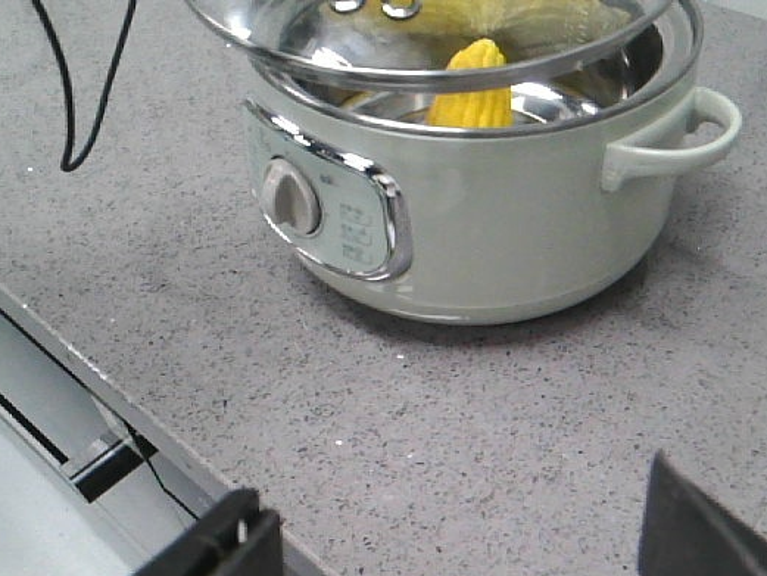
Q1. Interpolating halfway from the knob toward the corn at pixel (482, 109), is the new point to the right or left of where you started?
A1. Right.

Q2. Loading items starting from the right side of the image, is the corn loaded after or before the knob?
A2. Before.

